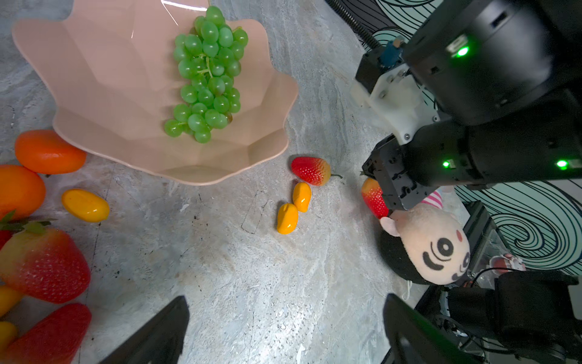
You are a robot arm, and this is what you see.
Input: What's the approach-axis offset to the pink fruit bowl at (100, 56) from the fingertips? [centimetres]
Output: 18.8
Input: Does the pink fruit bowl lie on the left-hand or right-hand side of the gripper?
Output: left
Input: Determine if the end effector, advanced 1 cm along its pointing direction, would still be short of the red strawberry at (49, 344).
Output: yep
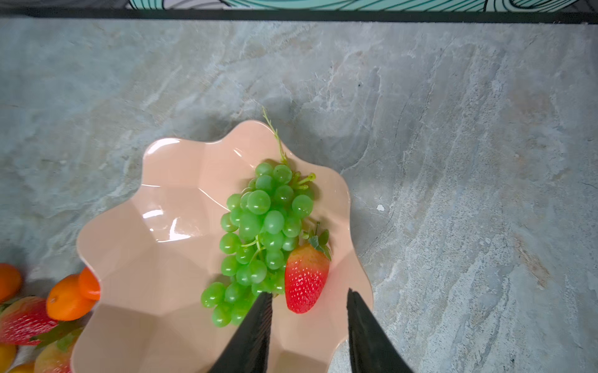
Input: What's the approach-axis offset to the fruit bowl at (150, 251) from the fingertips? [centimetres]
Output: 10.4
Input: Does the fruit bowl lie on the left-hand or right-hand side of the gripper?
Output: left
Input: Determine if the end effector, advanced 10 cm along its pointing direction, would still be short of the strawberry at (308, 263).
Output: nope
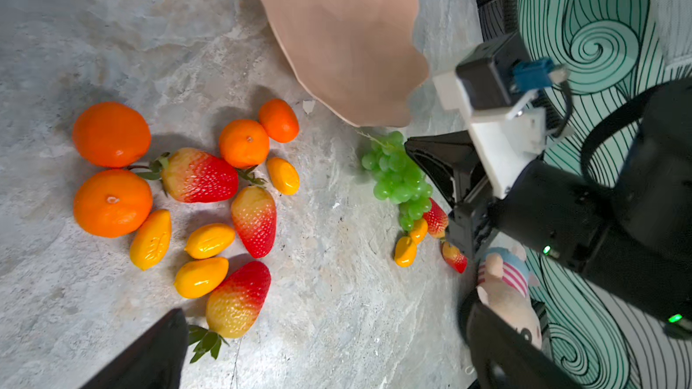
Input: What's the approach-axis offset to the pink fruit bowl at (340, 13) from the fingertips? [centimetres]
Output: 37.2
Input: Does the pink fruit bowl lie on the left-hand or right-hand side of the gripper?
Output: right
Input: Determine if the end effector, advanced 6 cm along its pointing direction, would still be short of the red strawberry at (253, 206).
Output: yep
